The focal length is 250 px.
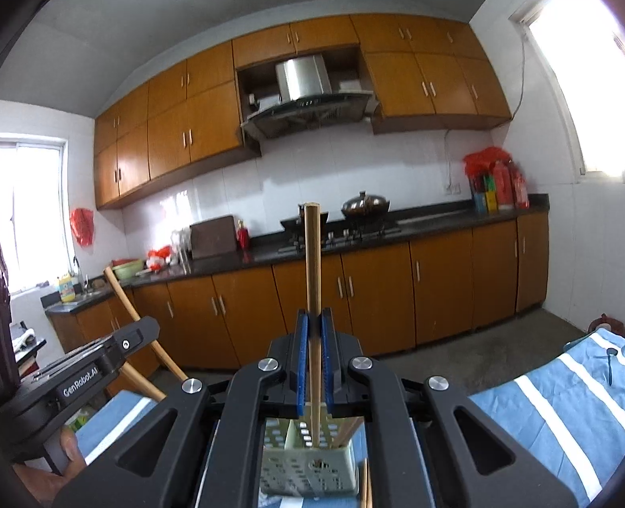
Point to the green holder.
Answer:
(307,469)

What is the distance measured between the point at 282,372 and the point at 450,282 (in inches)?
55.96

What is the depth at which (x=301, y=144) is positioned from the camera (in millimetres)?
1725

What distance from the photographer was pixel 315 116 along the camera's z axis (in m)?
1.455

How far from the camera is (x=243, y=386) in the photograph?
6.5 cm

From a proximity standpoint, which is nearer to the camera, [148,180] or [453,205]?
[148,180]

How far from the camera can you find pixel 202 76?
1.330 meters

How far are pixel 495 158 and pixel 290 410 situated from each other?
2028 millimetres

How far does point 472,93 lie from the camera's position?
119.6cm

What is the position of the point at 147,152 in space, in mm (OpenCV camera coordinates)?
(-1264, -773, 1462)

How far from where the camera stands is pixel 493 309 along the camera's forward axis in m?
1.248

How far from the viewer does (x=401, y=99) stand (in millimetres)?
1274

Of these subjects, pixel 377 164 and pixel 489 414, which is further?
pixel 377 164

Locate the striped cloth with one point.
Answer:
(555, 394)

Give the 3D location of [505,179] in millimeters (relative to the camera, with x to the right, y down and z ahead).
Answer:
(1327, -517, 1256)

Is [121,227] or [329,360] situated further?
[121,227]

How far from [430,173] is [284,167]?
3.672 feet

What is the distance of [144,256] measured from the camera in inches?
78.56

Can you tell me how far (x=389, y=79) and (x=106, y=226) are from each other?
8.717ft
